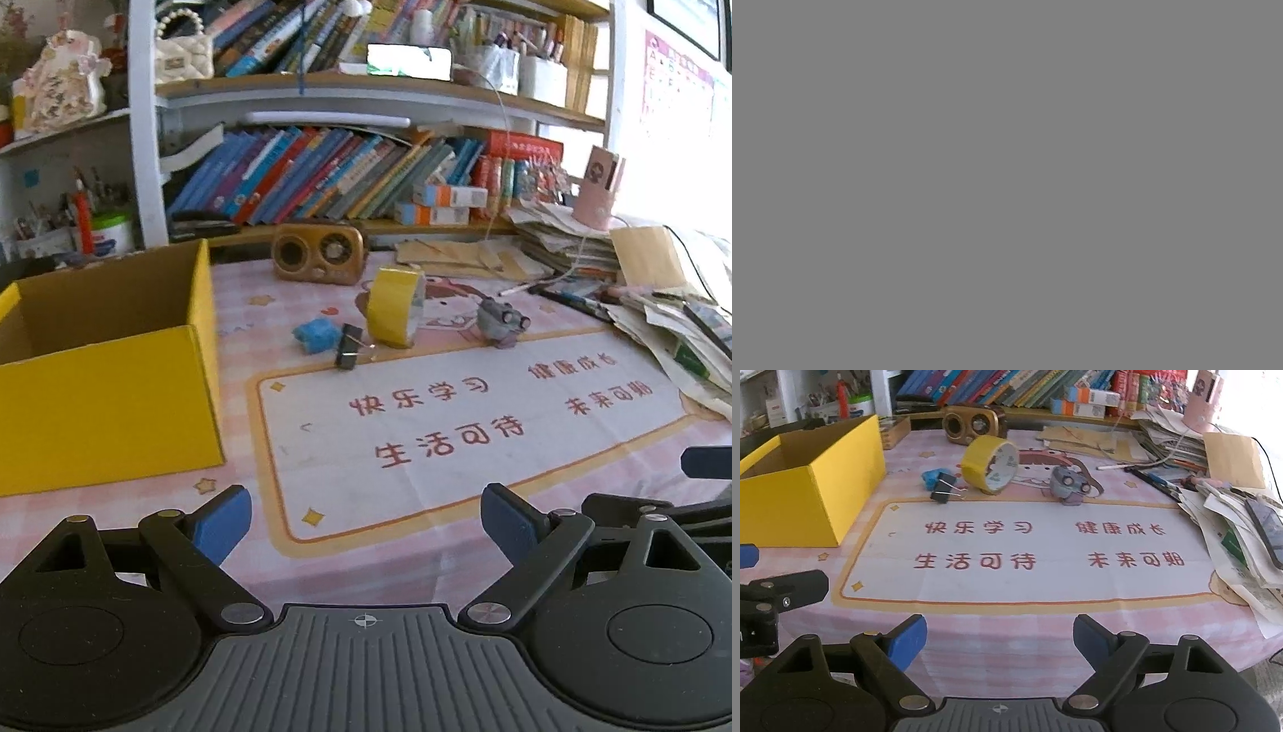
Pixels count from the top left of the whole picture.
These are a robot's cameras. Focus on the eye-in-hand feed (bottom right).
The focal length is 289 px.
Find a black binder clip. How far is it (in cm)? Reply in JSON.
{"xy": [943, 491], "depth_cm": 39.7}
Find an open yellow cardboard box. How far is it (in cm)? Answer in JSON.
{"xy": [801, 491], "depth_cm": 27.3}
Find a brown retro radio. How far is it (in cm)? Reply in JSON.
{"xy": [975, 423], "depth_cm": 53.8}
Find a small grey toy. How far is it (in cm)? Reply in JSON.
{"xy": [1069, 485], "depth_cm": 38.2}
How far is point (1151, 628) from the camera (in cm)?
24.5
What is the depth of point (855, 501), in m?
0.377
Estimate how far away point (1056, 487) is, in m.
0.390
